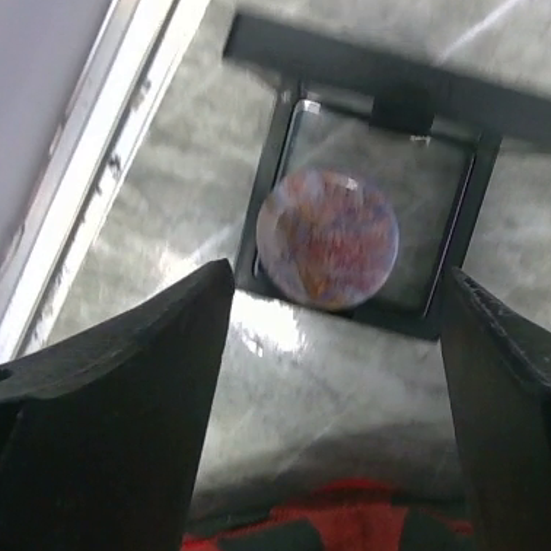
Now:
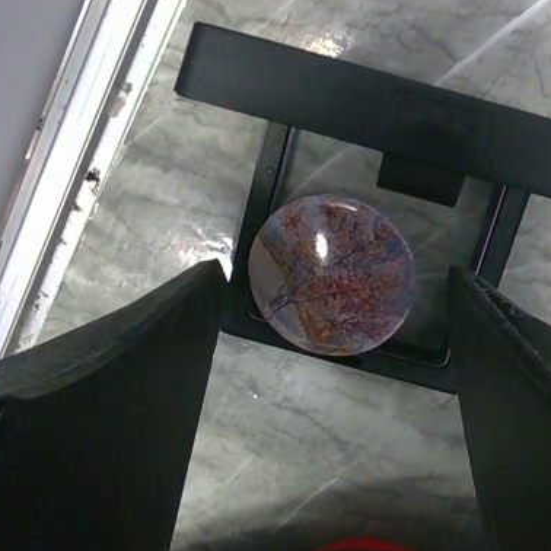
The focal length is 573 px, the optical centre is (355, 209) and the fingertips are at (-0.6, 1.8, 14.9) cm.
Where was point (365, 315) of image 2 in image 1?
[355, 270]
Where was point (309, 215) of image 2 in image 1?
[309, 183]
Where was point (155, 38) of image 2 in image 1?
[174, 40]
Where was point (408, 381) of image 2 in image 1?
[393, 332]
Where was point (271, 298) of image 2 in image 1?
[275, 257]
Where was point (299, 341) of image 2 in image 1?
[299, 296]
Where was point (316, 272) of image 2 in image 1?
[313, 233]
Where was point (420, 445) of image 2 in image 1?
[403, 394]
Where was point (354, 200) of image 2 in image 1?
[347, 172]
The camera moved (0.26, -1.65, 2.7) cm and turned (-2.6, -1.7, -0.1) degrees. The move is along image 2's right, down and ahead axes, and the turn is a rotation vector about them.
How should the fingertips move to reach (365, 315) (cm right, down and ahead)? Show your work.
Match in image 1: (355, 270)
Lens distortion: small
Without the rotation = (355, 270) rotated by (2.6, 1.7, 0.1) degrees = (372, 244)
Disparity in y = 244 - 315 = -71 px
Pixels from centre = 244 - 209 = 35 px
Depth = (focal length × move down - pixels from centre × move ahead) / disparity = (573 × (-1.65) - 35 × 2.7) / (-71) = (-945.45 - 94.5) / (-71) = -1039.95 / (-71) = 14.6 cm
Right of the camera = (x - centre x) × depth / focal length = (365 - 355) × 14.6 / 573 = 0.3 cm
Down from the camera = (y - centre y) × depth / focal length = (315 - 209) × 14.6 / 573 = 2.7 cm
From the fingertips = (right, down, depth) - fingertips = (0.3, 2.7, 14.6) - (-0.6, 1.8, 14.9) = (0.9, 0.9, -0.3) cm
Between the fingers? yes
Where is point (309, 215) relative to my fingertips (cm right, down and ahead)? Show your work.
Match in image 1: (309, 183)
Lens distortion: small
Without the rotation = (309, 183) rotated by (2.6, 1.7, 0.1) degrees = (326, 157)
Disparity in y = 157 - 215 = -58 px
Pixels from centre = 157 - 209 = -52 px
Depth = (focal length × move down - pixels from centre × move ahead) / disparity = (573 × (-1.65) - (-52) × 2.7) / (-58) = (-945.45 - (-140.4)) / (-58) = -805.05 / (-58) = 13.9 cm
Right of the camera = (x - centre x) × depth / focal length = (309 - 355) × 13.9 / 573 = -1.1 cm
Down from the camera = (y - centre y) × depth / focal length = (215 - 209) × 13.9 / 573 = 0.1 cm
From the fingertips = (right, down, depth) - fingertips = (-1.1, 0.1, 13.9) - (-0.6, 1.8, 14.9) = (-0.5, -1.7, -1.0) cm
Between the fingers? no
